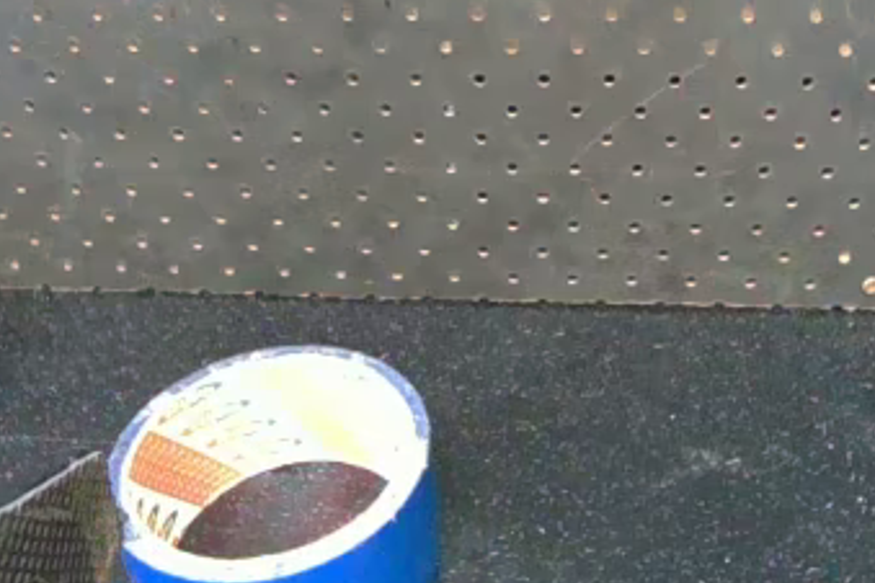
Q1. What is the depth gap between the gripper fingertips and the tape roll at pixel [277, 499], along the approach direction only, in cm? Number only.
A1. 13.1

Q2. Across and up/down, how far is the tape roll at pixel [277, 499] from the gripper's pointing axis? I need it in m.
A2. 0.080 left; 0.153 down

